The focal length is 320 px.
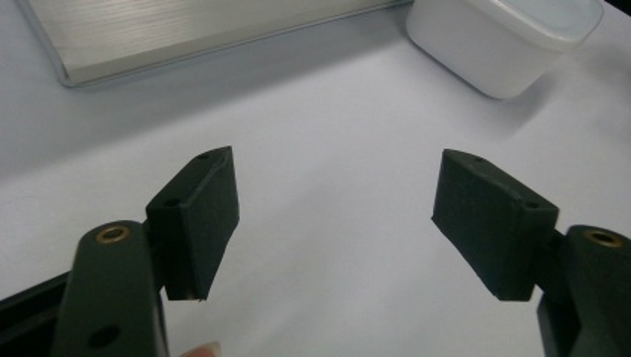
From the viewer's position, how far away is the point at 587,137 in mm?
275

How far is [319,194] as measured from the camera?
18.3cm

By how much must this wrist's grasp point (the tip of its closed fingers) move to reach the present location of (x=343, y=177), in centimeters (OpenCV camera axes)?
(1.2, 0.4, 8.5)

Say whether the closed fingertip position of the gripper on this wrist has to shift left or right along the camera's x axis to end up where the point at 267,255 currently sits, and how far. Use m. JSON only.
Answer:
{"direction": "left", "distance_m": 0.028}

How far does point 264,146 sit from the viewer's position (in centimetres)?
19.2

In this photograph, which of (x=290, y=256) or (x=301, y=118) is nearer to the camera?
(x=290, y=256)

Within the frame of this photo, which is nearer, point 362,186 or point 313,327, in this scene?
point 313,327

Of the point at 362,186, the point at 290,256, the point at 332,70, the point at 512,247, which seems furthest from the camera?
the point at 332,70

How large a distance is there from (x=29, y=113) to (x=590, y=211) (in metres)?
0.356

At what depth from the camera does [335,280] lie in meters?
0.159

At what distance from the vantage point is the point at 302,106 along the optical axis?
0.709ft

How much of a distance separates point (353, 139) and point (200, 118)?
96 millimetres

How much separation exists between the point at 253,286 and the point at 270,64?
15.5 cm

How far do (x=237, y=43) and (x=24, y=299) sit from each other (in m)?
0.206

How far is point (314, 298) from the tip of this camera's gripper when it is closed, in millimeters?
76

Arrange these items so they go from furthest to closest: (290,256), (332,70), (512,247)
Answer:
1. (332,70)
2. (290,256)
3. (512,247)

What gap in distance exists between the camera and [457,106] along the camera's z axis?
10.07 inches

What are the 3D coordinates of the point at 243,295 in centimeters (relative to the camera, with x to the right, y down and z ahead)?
(-3.3, 5.3, 14.6)

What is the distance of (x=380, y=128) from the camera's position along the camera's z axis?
222 mm

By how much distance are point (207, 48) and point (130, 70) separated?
51 millimetres

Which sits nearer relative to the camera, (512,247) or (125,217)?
(512,247)

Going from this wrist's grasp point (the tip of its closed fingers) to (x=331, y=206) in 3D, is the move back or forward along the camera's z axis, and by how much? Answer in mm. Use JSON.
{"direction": "forward", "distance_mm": 74}

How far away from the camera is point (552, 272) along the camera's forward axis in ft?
0.234

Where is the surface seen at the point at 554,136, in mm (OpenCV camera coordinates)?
(198, -35, 265)

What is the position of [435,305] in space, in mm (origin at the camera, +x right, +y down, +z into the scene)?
(61, 65, 164)

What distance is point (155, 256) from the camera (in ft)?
0.235

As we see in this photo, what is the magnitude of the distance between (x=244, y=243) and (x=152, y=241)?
8.7 centimetres
